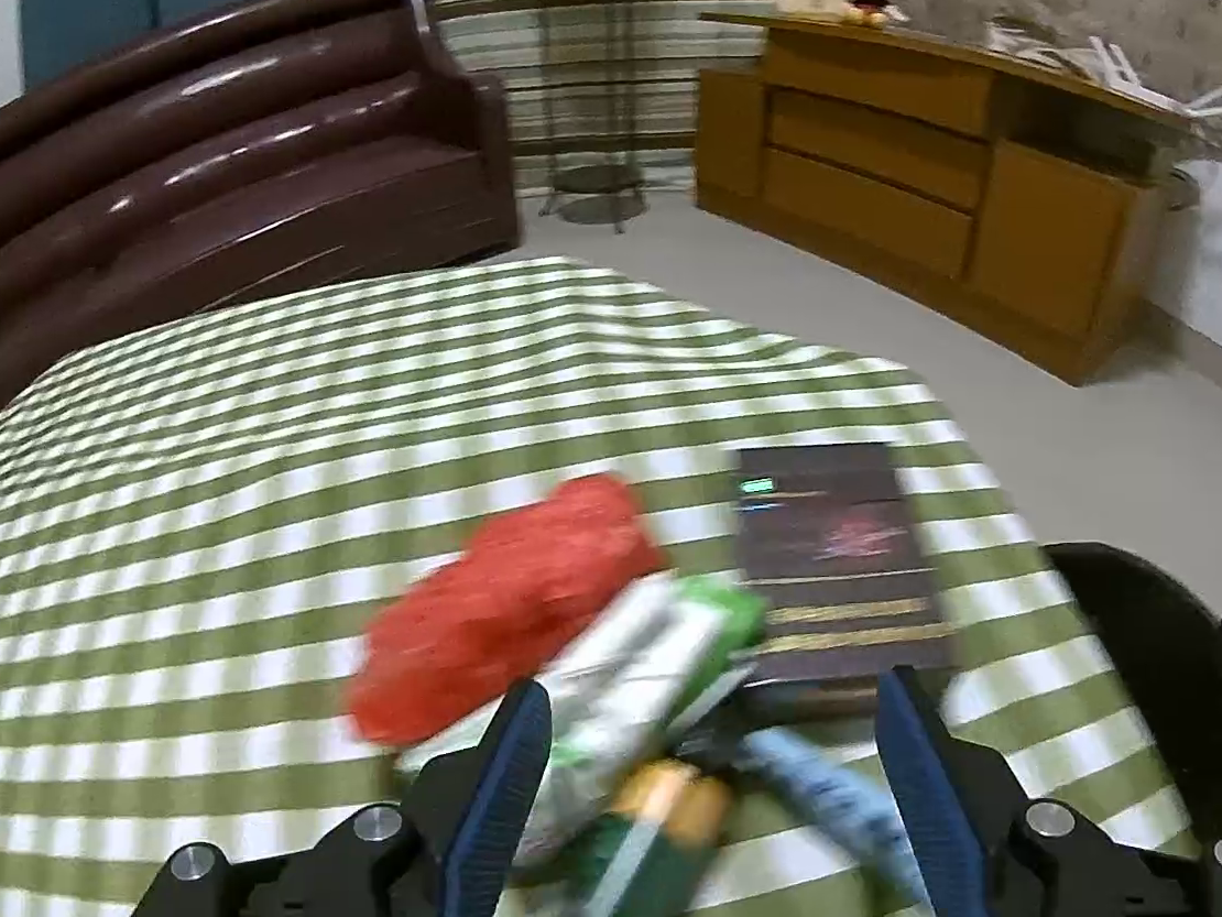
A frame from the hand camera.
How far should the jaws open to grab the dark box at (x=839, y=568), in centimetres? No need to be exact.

5

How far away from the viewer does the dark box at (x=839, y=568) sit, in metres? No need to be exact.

0.18

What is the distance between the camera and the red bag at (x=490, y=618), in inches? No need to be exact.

6

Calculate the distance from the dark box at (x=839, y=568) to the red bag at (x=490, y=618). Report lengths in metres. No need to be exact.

0.09

